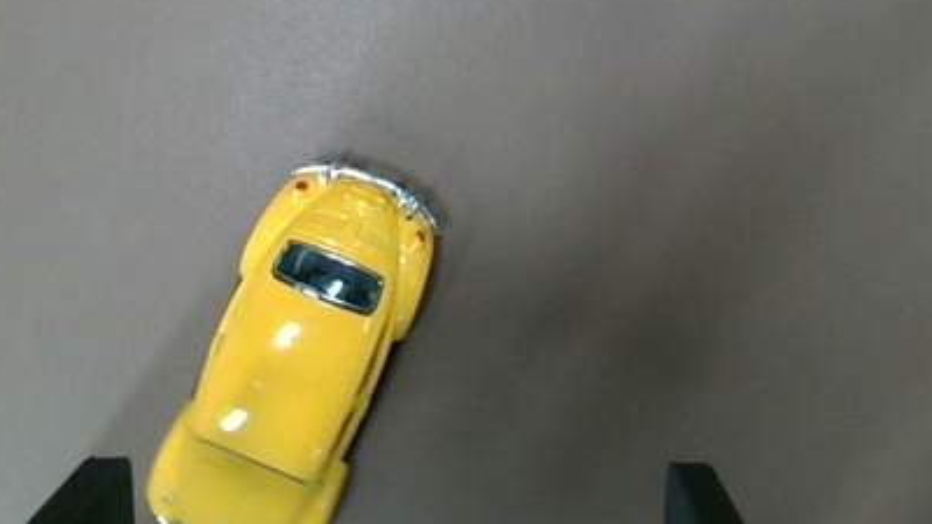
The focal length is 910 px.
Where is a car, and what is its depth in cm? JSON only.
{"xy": [248, 480], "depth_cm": 22.3}
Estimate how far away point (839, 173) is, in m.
0.24
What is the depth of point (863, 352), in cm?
24.1
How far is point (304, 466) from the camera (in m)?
0.22
